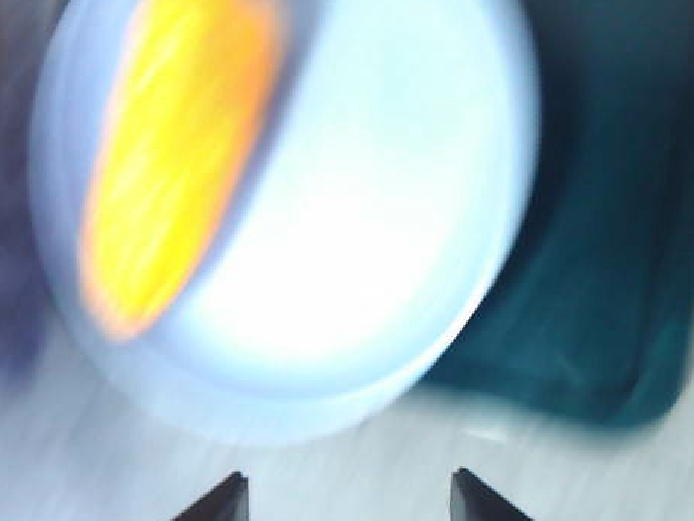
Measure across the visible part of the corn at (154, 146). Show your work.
True span ≈ 4.9 cm
Endpoints: (105, 132), (242, 172)
Apparent span = √((242 - 105)² + (172 - 132)²) = 143 px
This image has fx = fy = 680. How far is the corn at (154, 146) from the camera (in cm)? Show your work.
Distance from the camera = focal length · true span / apparent span = 680 · 4.9 / 143 = 23.3 cm
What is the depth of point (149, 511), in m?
0.33
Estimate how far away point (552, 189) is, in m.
0.23
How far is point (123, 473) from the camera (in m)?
0.33
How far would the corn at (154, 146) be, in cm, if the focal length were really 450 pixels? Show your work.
Distance from the camera = focal length · true span / apparent span = 450 · 4.9 / 143 = 15.4 cm
